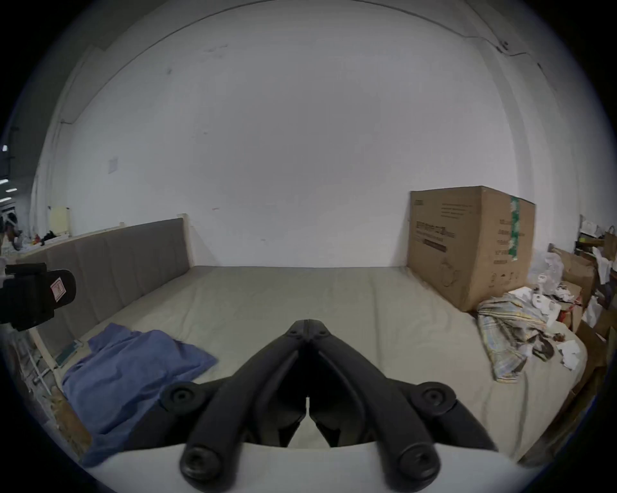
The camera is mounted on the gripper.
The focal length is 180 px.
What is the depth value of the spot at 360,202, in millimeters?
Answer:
1049 mm
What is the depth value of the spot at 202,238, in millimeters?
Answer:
1130 mm
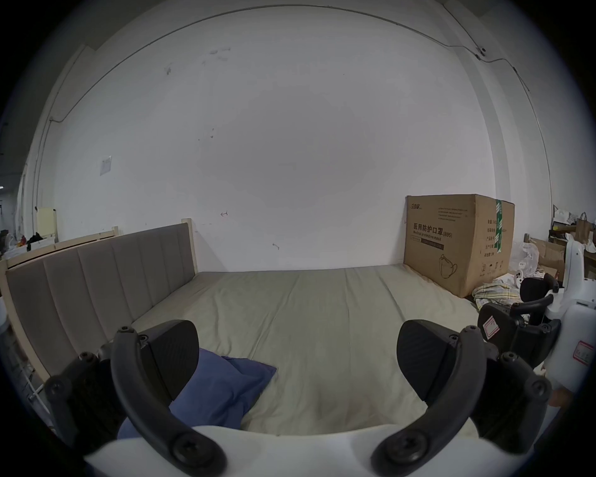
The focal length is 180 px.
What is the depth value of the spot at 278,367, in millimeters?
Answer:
388 mm
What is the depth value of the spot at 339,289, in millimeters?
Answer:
847 mm
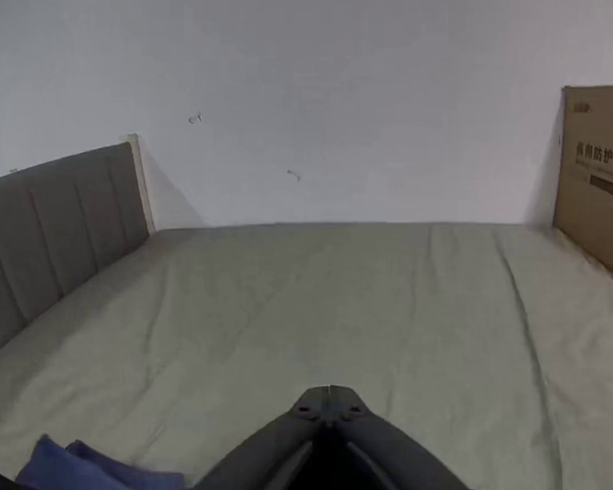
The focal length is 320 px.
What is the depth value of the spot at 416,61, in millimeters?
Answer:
850 mm
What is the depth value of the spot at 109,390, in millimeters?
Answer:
414 mm
